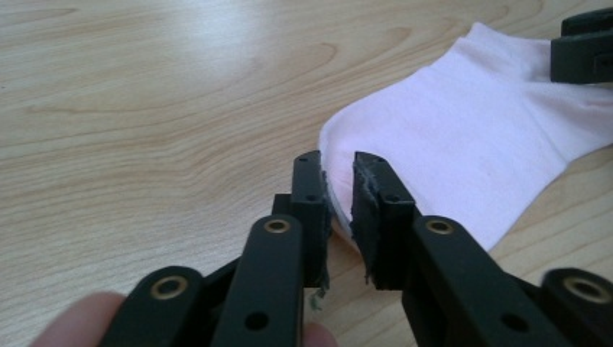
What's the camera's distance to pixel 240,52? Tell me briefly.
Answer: From the lens, pixel 240,52 is about 0.155 metres away.
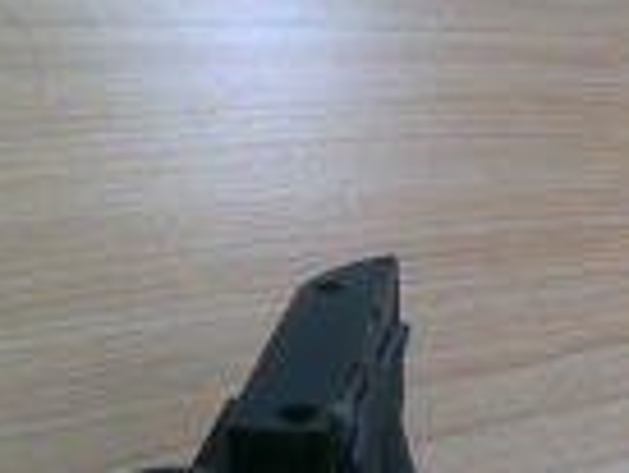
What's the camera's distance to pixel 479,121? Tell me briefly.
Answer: From the lens, pixel 479,121 is about 0.181 metres away.
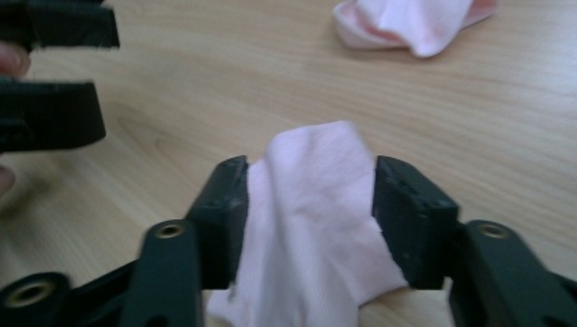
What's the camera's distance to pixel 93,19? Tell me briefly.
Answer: From the lens, pixel 93,19 is about 0.167 metres away.
